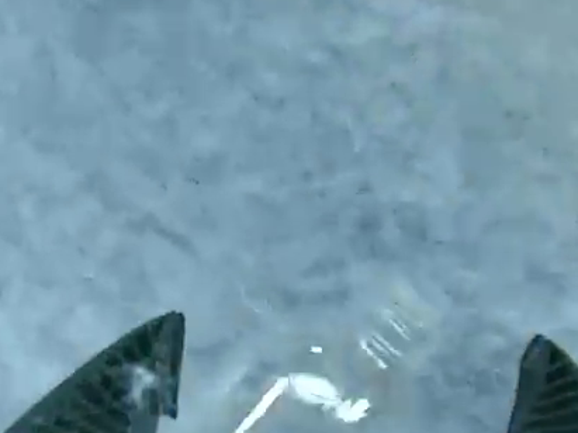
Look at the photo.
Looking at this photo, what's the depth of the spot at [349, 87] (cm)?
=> Roughly 14.2 cm.
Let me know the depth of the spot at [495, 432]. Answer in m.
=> That's 0.141 m.
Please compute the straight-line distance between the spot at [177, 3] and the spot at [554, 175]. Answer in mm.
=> About 93 mm, straight-line.
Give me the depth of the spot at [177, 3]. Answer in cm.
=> Its depth is about 15.1 cm.
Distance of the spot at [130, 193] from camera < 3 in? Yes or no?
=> no
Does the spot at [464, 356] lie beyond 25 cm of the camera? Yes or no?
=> no
